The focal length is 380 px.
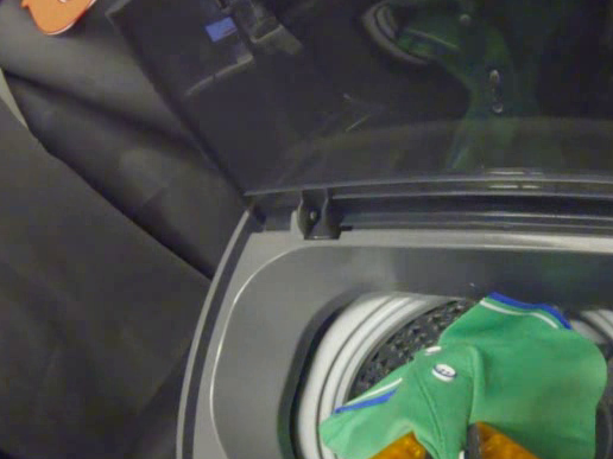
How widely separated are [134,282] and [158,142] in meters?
0.370

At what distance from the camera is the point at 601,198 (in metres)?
0.147

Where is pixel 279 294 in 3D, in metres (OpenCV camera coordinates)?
(-0.018, 0.046, 0.240)

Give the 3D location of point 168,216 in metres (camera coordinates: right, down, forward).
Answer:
(-0.349, -0.045, 0.897)

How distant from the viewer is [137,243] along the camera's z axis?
33.57 inches

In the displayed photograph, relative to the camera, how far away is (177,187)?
33.83 inches

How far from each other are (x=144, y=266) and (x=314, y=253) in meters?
0.774

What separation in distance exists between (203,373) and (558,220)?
239mm

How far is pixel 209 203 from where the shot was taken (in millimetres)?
917

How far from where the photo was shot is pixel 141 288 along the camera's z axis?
88.1 centimetres

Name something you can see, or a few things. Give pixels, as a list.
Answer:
- green garment [506,380]

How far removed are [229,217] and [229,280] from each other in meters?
0.732

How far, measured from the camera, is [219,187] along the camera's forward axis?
0.895 m

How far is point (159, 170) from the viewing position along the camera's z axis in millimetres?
809

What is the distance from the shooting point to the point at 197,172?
0.843m
